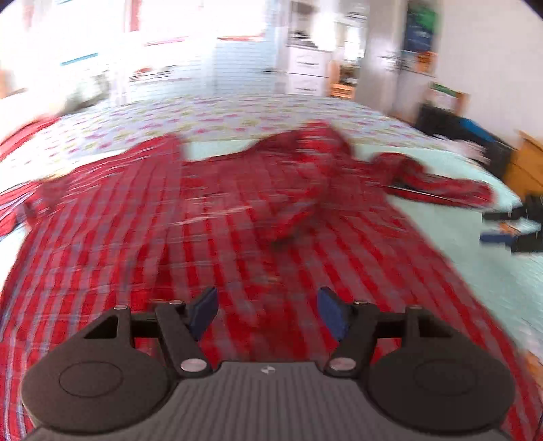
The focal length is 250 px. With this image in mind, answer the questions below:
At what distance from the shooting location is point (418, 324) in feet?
0.257

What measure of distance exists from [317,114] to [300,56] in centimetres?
127.7

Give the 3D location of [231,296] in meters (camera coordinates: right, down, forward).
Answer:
(-0.032, 0.055, 0.201)

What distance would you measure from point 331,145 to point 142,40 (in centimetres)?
188.3

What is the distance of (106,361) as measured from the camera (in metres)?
0.052

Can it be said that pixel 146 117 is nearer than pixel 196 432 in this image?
No

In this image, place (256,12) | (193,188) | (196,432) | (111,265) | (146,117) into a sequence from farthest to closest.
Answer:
(256,12), (146,117), (193,188), (111,265), (196,432)

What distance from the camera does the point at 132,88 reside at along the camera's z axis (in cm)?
145.9

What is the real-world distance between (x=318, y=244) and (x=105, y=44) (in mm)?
2119

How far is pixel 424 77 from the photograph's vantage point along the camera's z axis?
1659mm

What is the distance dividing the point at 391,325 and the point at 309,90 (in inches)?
83.11

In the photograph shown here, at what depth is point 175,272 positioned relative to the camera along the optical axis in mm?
214

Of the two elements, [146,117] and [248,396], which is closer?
[248,396]

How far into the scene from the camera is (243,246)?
0.248 m

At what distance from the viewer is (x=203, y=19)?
132.2 cm

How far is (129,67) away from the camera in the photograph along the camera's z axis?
1.368 metres

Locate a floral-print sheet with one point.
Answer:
(237, 112)

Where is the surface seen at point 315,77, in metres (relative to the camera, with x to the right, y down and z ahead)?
(0.370, -1.236, 1.765)
